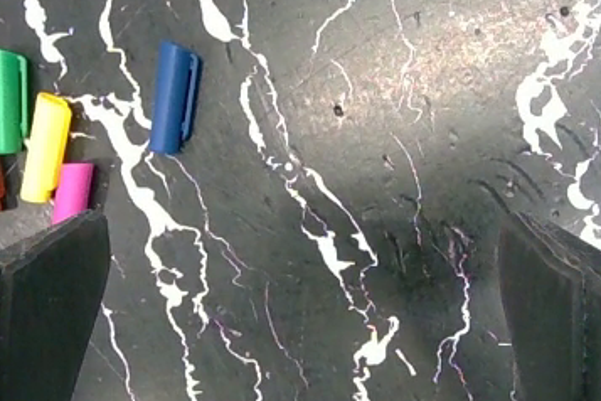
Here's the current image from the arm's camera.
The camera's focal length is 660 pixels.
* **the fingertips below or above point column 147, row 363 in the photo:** above
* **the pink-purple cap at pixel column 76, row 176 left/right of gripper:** left
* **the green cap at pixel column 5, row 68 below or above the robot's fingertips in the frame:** above
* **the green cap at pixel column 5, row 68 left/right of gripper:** left
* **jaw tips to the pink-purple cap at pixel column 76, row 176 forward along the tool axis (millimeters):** 72
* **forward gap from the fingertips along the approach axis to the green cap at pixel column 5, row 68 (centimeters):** 10.7
